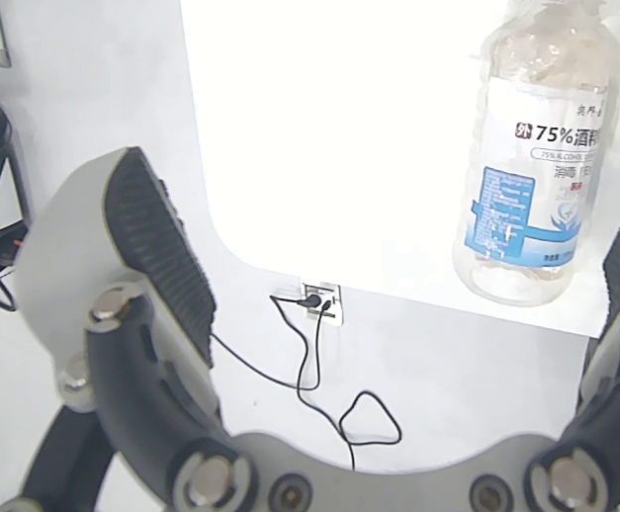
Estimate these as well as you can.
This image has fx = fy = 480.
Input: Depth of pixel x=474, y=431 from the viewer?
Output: 44.0 in or so.
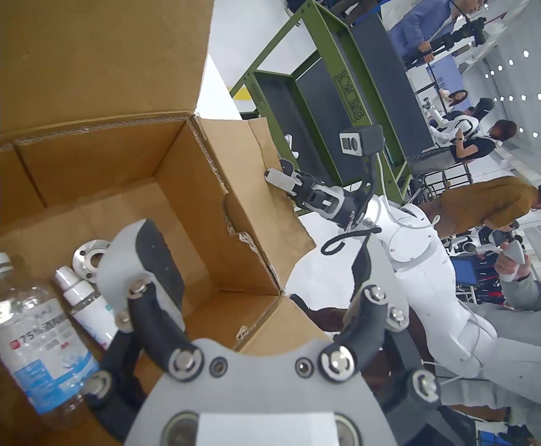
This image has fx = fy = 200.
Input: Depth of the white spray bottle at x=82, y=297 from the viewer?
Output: 8.5 in or so.
